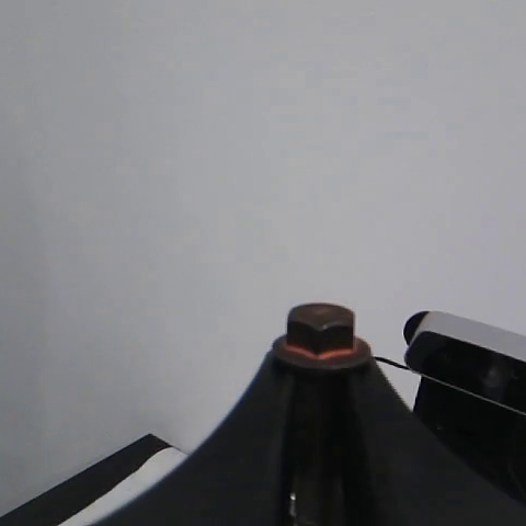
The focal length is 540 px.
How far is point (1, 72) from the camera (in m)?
0.837
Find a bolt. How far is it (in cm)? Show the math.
Pixel: (319, 328)
Edges: (287, 329), (353, 329)
Apparent size = 353 − 287 = 66 px
Real size ≈ 1.3 cm
Depth = focal length × real size / apparent size = 540 × 1.3 / 66 = 10.6 cm
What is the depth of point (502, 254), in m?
0.645
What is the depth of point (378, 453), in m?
0.078
